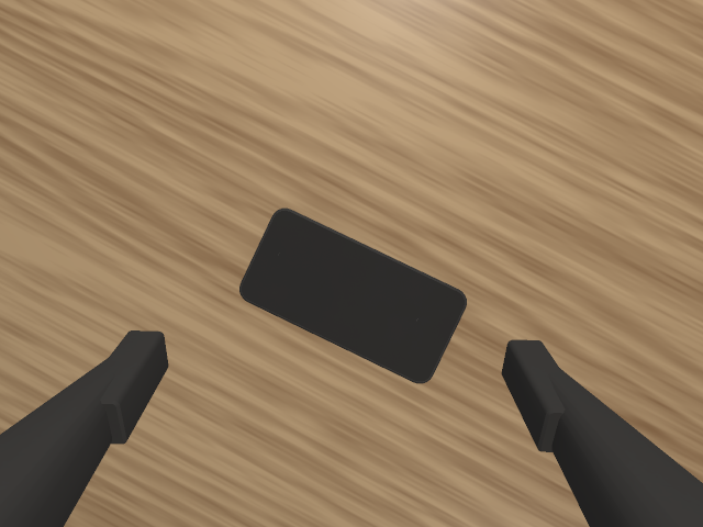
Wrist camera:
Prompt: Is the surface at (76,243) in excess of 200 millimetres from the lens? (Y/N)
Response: Y

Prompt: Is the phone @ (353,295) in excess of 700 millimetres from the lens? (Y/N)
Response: N

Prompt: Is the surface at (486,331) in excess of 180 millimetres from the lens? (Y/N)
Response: Y

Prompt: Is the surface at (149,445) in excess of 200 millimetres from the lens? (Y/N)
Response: Y

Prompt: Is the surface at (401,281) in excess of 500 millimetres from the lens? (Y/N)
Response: N

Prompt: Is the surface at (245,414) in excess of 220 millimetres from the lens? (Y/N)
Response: Y

